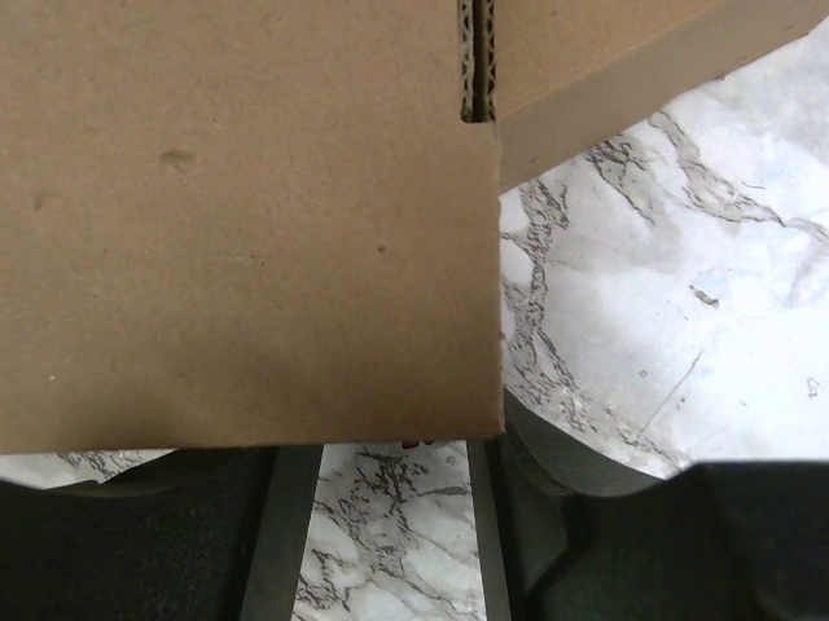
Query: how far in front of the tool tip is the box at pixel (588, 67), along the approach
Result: 1.3cm
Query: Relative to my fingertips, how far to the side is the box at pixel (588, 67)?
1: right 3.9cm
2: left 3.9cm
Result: 1
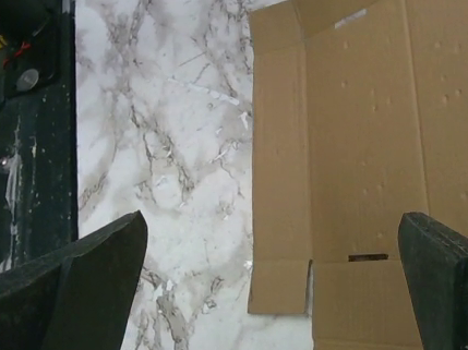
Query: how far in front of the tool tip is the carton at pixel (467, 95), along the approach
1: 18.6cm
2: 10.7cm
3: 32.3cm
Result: 2
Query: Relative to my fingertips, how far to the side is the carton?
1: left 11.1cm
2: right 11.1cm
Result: 2
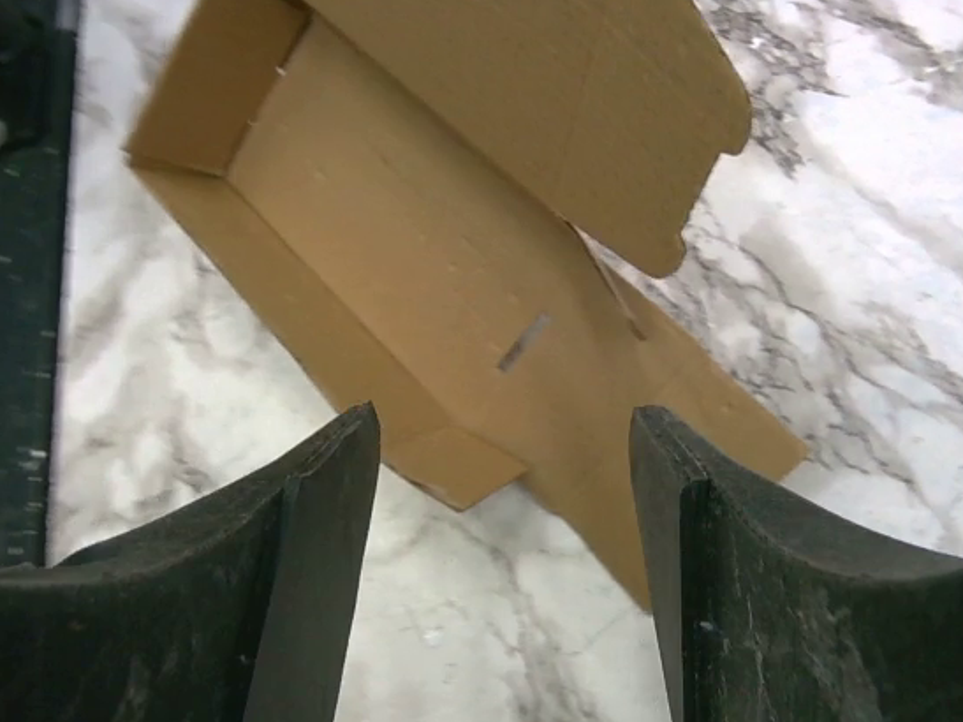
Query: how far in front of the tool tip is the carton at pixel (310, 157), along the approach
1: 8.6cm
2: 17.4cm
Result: 2
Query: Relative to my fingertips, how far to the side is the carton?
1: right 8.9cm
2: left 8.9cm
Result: 2
